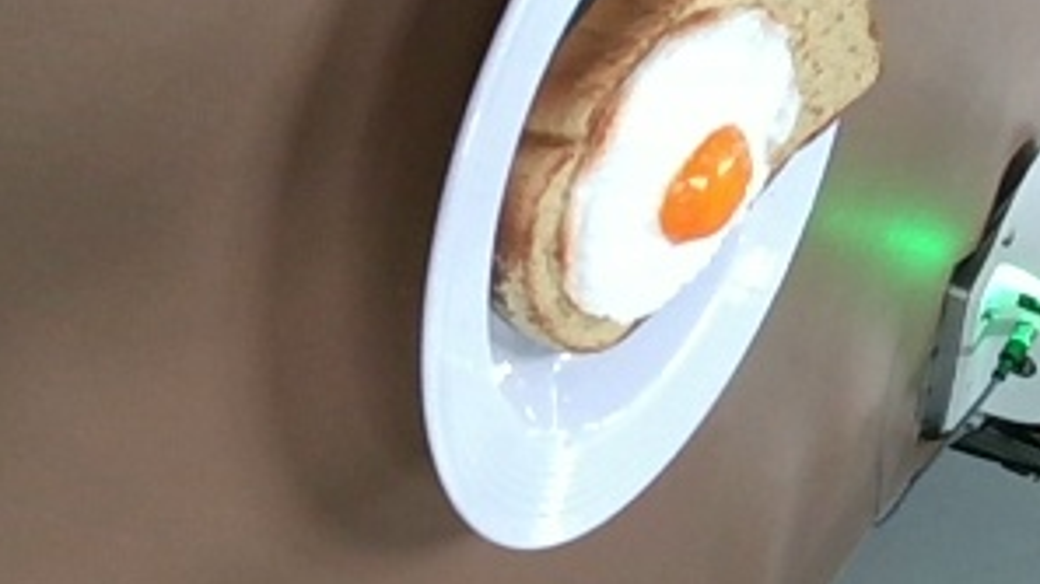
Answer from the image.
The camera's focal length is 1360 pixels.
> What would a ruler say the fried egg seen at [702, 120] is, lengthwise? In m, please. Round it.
0.09 m
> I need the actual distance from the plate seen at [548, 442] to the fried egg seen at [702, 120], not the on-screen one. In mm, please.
100 mm
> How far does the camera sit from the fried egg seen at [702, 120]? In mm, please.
348 mm
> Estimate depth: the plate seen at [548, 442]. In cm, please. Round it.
38 cm
